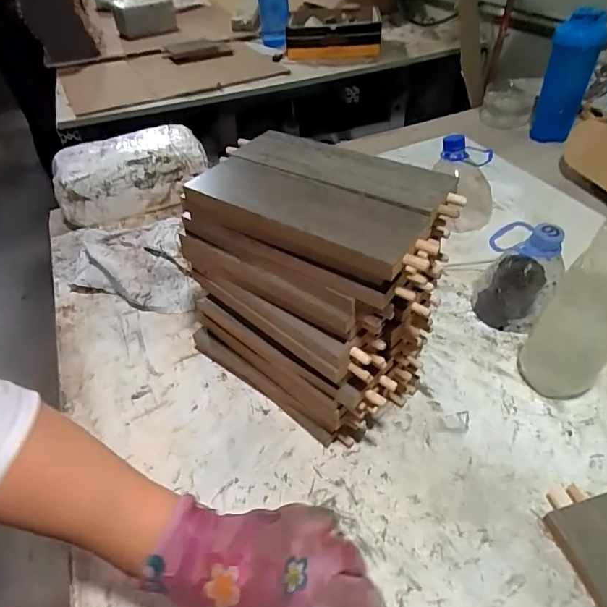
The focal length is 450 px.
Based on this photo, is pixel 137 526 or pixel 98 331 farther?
pixel 98 331

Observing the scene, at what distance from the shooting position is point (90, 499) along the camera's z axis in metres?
0.299

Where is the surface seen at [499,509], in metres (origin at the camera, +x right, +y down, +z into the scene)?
(0.176, 0.185, 0.404)

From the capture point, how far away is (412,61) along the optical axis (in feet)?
4.480

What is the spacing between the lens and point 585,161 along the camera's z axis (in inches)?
30.00

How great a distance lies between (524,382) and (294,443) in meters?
0.265

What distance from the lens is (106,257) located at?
622 mm

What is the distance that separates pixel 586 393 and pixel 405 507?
237 mm

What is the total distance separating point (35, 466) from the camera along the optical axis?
0.308 meters

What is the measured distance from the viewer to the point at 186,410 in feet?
1.631

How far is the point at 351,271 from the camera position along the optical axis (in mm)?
334

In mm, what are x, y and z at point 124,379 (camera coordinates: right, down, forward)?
(-217, 92, 545)

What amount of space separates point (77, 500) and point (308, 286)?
0.224 m

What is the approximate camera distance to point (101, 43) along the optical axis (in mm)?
2299

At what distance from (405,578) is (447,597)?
3.4 centimetres

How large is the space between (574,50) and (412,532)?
2.678ft

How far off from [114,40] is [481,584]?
9.241 ft

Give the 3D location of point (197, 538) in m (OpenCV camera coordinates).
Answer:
(-0.070, 0.155, 0.296)

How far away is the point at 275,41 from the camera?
1848 mm

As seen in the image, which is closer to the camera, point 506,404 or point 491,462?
point 491,462

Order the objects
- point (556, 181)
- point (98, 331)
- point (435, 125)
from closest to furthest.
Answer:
point (98, 331) < point (556, 181) < point (435, 125)

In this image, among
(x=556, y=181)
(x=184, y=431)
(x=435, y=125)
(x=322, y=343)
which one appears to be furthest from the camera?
(x=435, y=125)
